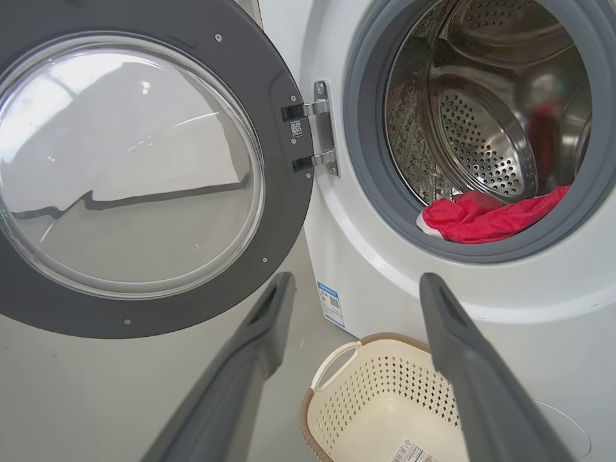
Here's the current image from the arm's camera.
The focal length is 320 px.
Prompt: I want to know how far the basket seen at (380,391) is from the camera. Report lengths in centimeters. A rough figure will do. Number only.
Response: 57

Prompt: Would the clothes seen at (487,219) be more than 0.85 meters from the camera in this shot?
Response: Nope

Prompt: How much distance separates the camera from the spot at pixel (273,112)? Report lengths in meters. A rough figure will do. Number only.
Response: 0.46

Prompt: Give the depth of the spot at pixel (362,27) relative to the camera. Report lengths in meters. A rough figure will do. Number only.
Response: 0.40

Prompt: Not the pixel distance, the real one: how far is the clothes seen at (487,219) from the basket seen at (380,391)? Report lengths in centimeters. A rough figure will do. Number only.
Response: 38

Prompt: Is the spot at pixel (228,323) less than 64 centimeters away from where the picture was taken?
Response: Nope

